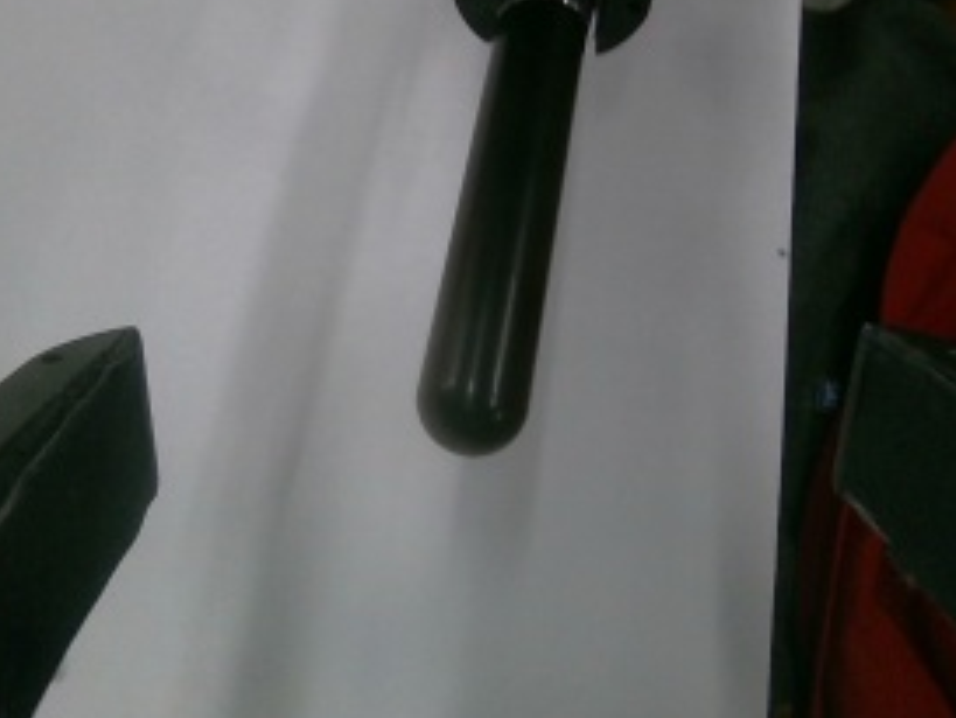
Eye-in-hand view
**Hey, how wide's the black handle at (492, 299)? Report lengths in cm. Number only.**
1.5

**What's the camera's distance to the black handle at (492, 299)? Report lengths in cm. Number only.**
10.9

